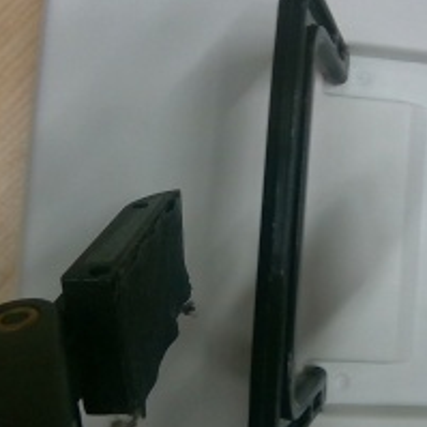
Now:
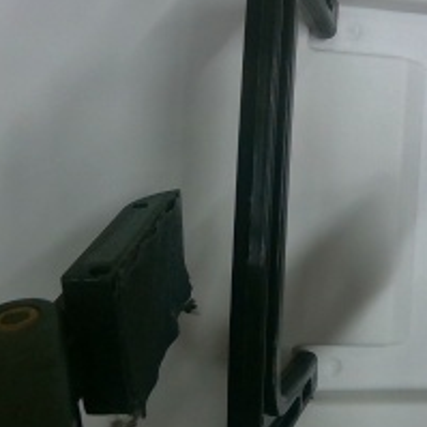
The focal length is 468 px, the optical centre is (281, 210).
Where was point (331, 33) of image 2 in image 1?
[343, 79]
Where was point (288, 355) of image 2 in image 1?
[300, 368]
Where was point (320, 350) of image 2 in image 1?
[329, 366]
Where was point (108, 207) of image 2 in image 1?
hidden
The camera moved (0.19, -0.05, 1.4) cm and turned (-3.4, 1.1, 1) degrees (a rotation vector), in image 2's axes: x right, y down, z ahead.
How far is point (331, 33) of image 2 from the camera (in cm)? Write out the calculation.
Match in image 1: (343, 79)
Lens distortion: small
Corrected for the turn = (343, 79) rotated by (3.4, -1.1, -1) degrees = (332, 48)
Disparity in y = 48 - 33 = 15 px
Pixels from centre = 48 - 210 = -162 px
Depth = (focal length * move down - pixels from centre * move ahead) / disparity = (468 * (-0.05) - (-162) * 1.4) / 15 = (-23.4 - (-226.8)) / 15 = 203.4 / 15 = 13.6 cm
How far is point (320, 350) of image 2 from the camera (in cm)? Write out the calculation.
Match in image 1: (329, 366)
Lens distortion: small
Corrected for the turn = (329, 366) rotated by (3.4, -1.1, -1) degrees = (322, 335)
Disparity in y = 335 - 350 = -15 px
Pixels from centre = 335 - 210 = 125 px
Depth = (focal length * move down - pixels from centre * move ahead) / disparity = (468 * (-0.05) - 125 * 1.4) / (-15) = (-23.4 - 175) / (-15) = -198.4 / (-15) = 13.2 cm
